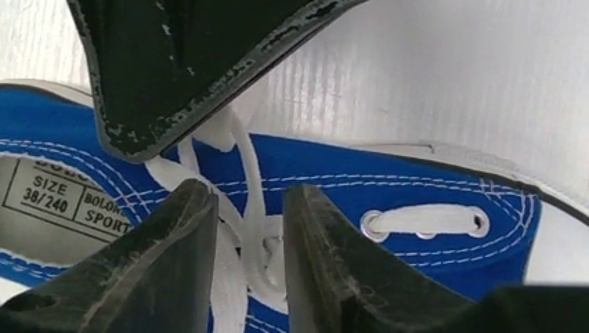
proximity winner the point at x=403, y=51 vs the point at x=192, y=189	the point at x=192, y=189
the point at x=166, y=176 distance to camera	6 inches
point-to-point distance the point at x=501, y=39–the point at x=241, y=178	5 inches
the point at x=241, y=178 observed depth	7 inches
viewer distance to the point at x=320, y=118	9 inches
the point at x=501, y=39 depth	9 inches
